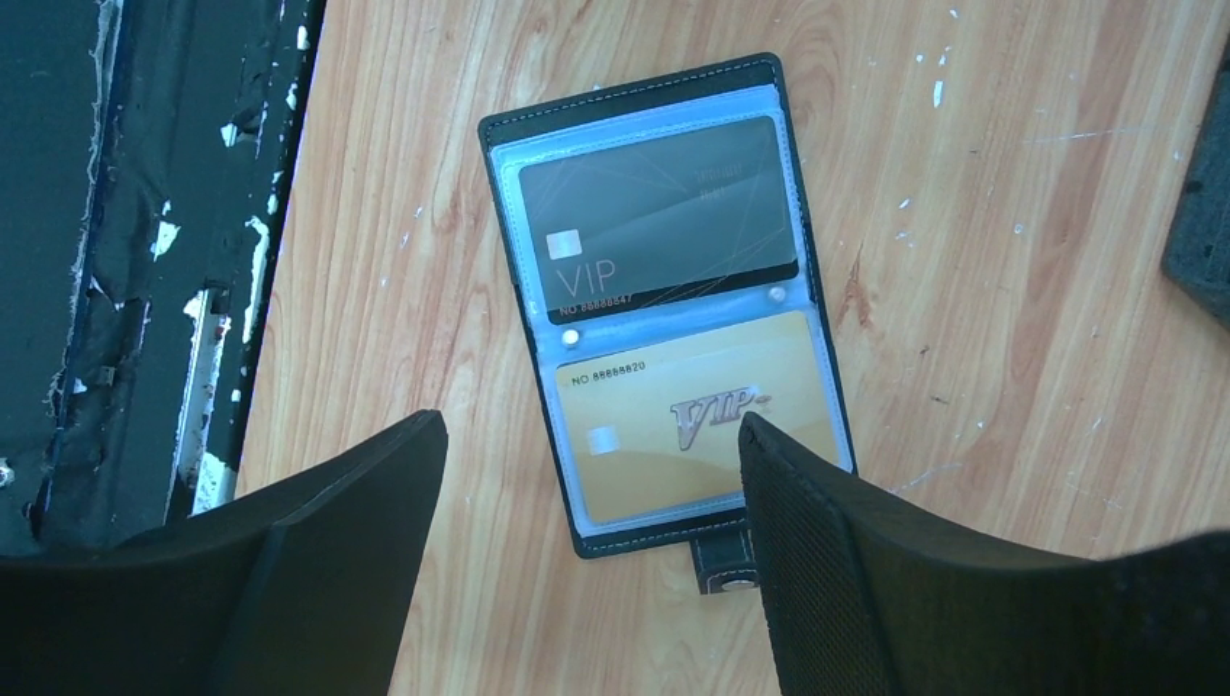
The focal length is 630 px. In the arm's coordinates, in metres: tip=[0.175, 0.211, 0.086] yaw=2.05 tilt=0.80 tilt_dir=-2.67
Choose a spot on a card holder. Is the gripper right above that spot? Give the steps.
Card holder: pixel (647, 177)
Where the gripper would land: (590, 390)
Gap right in the image ≈ 0.019 m
Gap up in the image ≈ 0.070 m
Image right, in the arm's axes = (cos(yaw), sin(yaw)) = (cos(2.05), sin(2.05)) = (-0.461, 0.887)
Image up, in the arm's axes = (-sin(yaw), cos(yaw)) = (-0.887, -0.461)
Move = gap right × image right + gap up × image up = 0.019 × (-0.461, 0.887) + 0.070 × (-0.887, -0.461) = (-0.071, -0.015) m
Target = tip + move = (0.175, 0.211) + (-0.071, -0.015) = (0.104, 0.196) m
Distance to move = √((-0.071)² + (-0.015)²) = 0.073 m
Lined up (within 0.02 m)? 0.073 ≥ 0.02, so no
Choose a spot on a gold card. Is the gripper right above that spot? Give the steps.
Gold card: pixel (654, 399)
Where the gripper would land: (590, 390)
Gap right in the image ≈ 0.021 m
Gap up in the image ≈ -0.003 m
Image right, in the arm's axes = (cos(yaw), sin(yaw)) = (cos(2.05), sin(2.05)) = (-0.461, 0.887)
Image up, in the arm's axes = (-sin(yaw), cos(yaw)) = (-0.887, -0.461)
Move = gap right × image right + gap up × image up = 0.021 × (-0.461, 0.887) + (-0.003) × (-0.887, -0.461) = (-0.007, 0.020) m
Target = tip + move = (0.175, 0.211) + (-0.007, 0.020) = (0.168, 0.231) m
Distance to move = √((-0.007)² + 0.020²) = 0.021 m
Lined up (within 0.02 m)? 0.021 ≥ 0.02, so no
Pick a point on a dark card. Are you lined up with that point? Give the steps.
Dark card: pixel (659, 213)
Where the gripper would land: (590, 390)
Gap right in the image ≈ 0.022 m
Gap up in the image ≈ 0.058 m
Image right, in the arm's axes = (cos(yaw), sin(yaw)) = (cos(2.05), sin(2.05)) = (-0.461, 0.887)
Image up, in the arm's axes = (-sin(yaw), cos(yaw)) = (-0.887, -0.461)
Move = gap right × image right + gap up × image up = 0.022 × (-0.461, 0.887) + 0.058 × (-0.887, -0.461) = (-0.062, -0.007) m
Target = tip + move = (0.175, 0.211) + (-0.062, -0.007) = (0.113, 0.204) m
Distance to move = √((-0.062)² + (-0.007)²) = 0.062 m
Lined up (within 0.02 m)? 0.062 ≥ 0.02, so no
